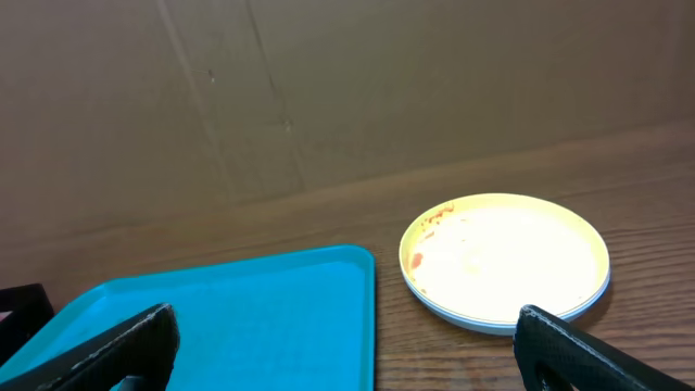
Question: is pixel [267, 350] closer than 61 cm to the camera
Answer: yes

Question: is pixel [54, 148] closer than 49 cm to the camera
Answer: no

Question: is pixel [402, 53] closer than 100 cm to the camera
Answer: yes

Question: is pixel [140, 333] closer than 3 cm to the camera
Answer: no

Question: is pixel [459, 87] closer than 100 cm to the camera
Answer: yes

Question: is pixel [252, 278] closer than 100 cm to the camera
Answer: yes

